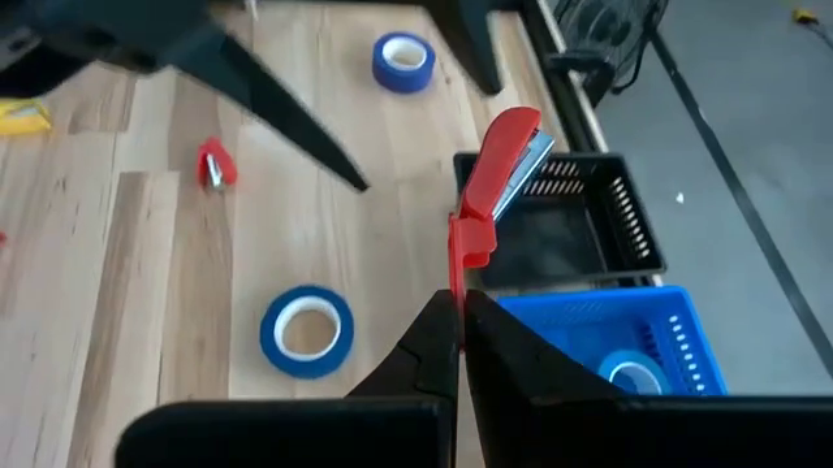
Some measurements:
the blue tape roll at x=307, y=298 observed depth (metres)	0.293
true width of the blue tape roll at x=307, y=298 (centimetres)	6.2
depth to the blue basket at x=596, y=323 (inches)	13.3
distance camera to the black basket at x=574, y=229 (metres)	0.383
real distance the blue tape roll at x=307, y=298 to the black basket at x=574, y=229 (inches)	9.5
